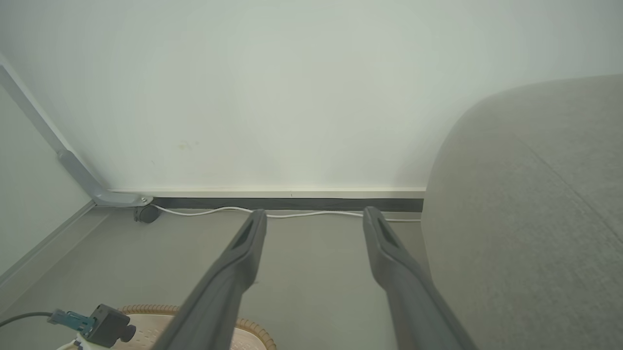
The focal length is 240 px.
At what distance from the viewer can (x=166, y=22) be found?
1.444ft

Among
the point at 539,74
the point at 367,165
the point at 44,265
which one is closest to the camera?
the point at 539,74

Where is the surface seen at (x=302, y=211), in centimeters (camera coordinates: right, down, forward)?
(-2.4, 4.9, 68.5)

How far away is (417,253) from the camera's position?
1.677 ft

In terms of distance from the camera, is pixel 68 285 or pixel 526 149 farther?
pixel 68 285

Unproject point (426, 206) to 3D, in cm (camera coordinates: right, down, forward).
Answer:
(19.4, 2.1, 40.2)

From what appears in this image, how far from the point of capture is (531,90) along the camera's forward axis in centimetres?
26.0

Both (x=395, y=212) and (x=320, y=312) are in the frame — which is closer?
(x=320, y=312)

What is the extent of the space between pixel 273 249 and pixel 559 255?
524mm

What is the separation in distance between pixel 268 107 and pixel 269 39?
12.9 cm

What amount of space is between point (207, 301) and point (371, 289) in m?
0.461

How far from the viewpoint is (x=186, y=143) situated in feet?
2.036

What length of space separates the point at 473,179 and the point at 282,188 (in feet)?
1.600

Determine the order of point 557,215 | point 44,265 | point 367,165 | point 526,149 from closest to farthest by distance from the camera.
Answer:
point 557,215 < point 526,149 < point 367,165 < point 44,265

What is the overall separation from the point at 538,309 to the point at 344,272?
0.388m

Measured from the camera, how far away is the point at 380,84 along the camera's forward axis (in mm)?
447

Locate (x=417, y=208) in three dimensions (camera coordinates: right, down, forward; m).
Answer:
(0.271, 0.038, 0.610)

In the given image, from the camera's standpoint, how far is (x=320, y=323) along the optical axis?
43.5cm

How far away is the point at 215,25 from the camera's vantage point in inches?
16.96

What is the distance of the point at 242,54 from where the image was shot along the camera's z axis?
1.497ft

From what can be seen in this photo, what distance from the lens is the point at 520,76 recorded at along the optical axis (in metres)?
0.397

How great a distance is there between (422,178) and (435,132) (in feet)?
0.386
